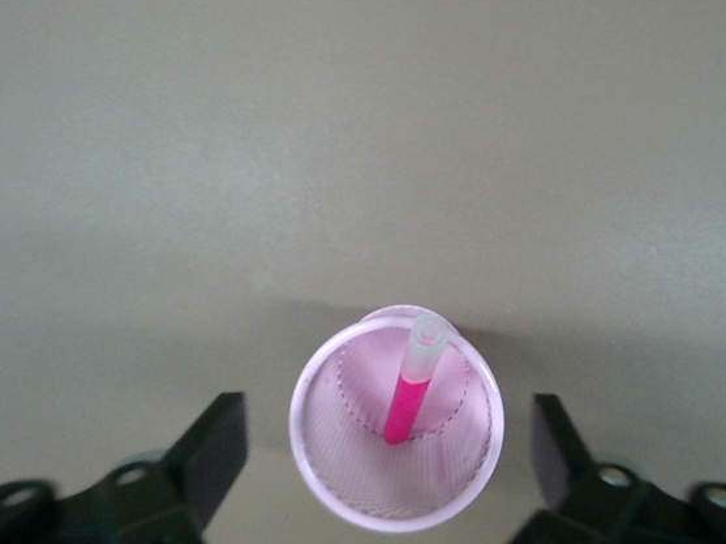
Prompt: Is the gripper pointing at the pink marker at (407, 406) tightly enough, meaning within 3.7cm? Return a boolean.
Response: true

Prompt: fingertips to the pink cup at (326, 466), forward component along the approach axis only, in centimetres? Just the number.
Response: 6.0

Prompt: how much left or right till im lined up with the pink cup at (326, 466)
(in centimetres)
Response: left by 3.3

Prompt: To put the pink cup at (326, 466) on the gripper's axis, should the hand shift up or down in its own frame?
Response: down

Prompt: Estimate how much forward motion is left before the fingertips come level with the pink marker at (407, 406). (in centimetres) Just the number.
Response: 7.5

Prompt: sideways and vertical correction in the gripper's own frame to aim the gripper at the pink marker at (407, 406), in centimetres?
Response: right by 0.4, down by 2.5

